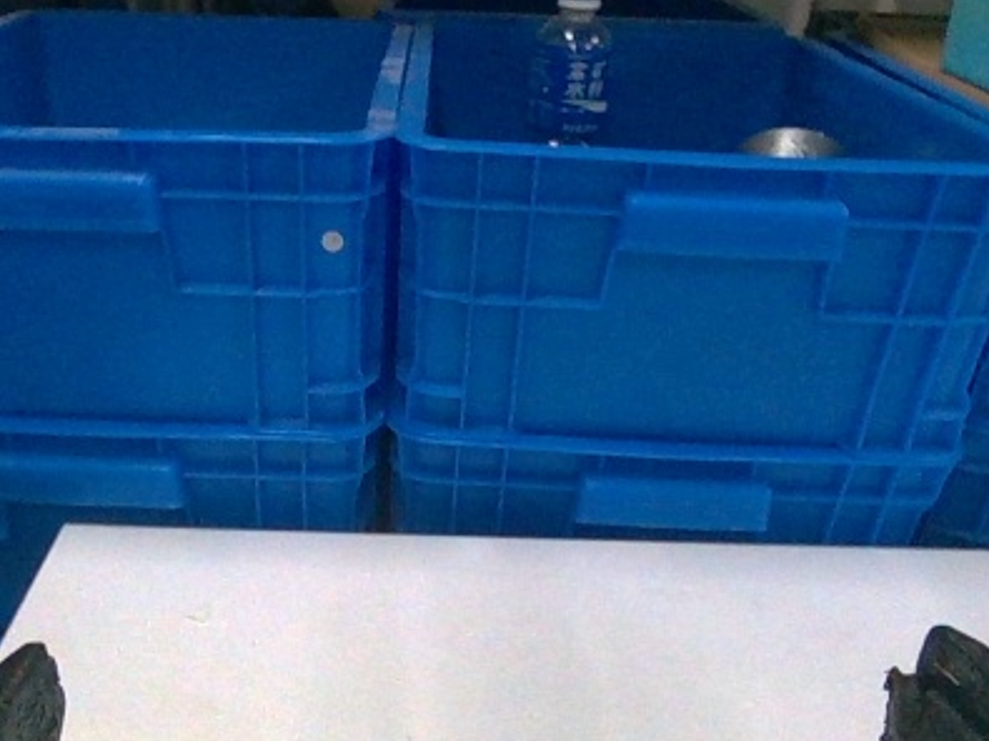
What forward distance along the gripper's pointing direction separates the fingertips from the crate @ (71, 216), in cm? 38.7
Relative to the gripper, how far over to the left or right is the crate @ (71, 216), in cm? 15.8 left
